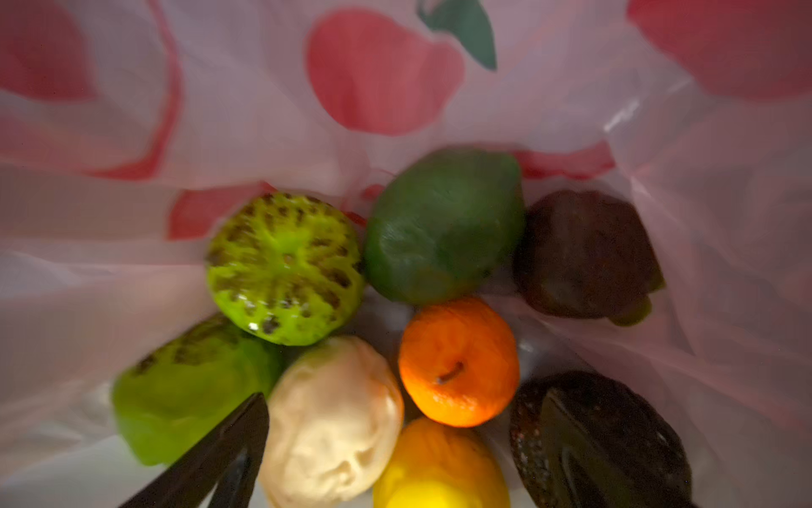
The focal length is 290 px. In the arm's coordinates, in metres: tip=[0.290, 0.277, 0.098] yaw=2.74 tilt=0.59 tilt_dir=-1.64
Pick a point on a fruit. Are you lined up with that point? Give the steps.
Fruit: pixel (457, 360)
Spot straight below the gripper: (419, 363)
Offset right in the image ≈ 0.019 m
Offset up in the image ≈ 0.002 m
Image right, in the arm's axes = (cos(yaw), sin(yaw)) = (cos(2.74), sin(2.74)) = (-0.920, 0.391)
Image up, in the arm's axes = (-sin(yaw), cos(yaw)) = (-0.391, -0.920)
Move = offset right × image right + offset up × image up = 0.019 × (-0.920, 0.391) + 0.002 × (-0.391, -0.920) = (-0.018, 0.006) m
New position = tip + move = (0.290, 0.277) + (-0.018, 0.006) = (0.272, 0.283) m
Distance to move = √((-0.018)² + 0.006²) = 0.019 m
Lined up (within 0.02 m)? 0.019 < 0.02, so yes
